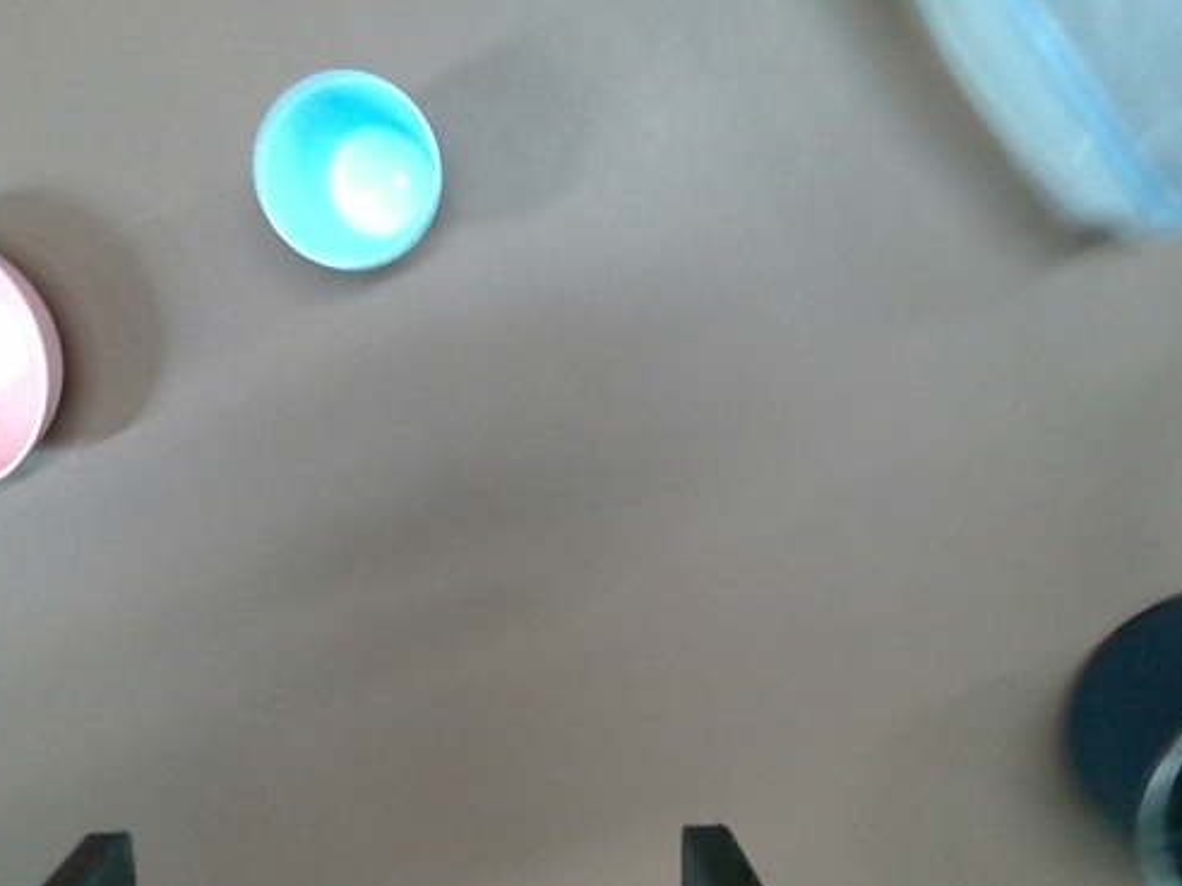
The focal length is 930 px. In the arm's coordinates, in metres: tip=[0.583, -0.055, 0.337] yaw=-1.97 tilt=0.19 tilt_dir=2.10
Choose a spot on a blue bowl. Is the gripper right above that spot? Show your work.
Blue bowl: pixel (349, 159)
Going straight down, the gripper lands at: (521, 445)
Gap right in the image ≈ -0.081 m
Gap up in the image ≈ 0.141 m
Image right, in the arm's axes = (cos(yaw), sin(yaw)) = (cos(-1.97), sin(-1.97)) = (-0.389, -0.921)
Image up, in the arm's axes = (-sin(yaw), cos(yaw)) = (0.921, -0.389)
Move = gap right × image right + gap up × image up = -0.081 × (-0.389, -0.921) + 0.141 × (0.921, -0.389) = (0.161, 0.020) m
New position = tip + move = (0.583, -0.055) + (0.161, 0.020) = (0.744, -0.035) m
Length of the move = √(0.161² + 0.020²) = 0.162 m
Lined up (within 0.02 m)? 0.162 ≥ 0.02, so no
